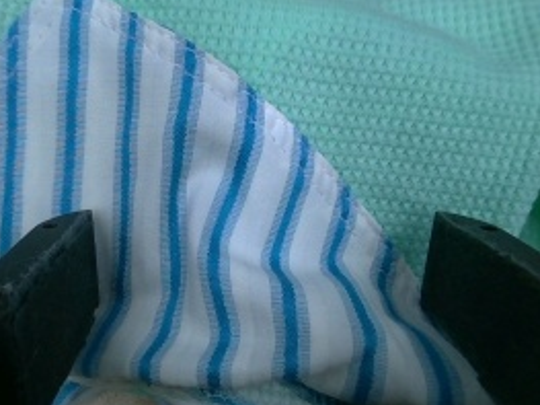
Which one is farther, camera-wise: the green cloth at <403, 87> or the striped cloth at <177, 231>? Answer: green cloth
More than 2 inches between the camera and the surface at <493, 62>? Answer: yes
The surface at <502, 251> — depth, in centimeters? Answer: 7.9
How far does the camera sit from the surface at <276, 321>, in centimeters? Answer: 9.1
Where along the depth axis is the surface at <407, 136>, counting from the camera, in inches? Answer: 4.6
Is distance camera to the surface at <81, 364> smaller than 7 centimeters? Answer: no
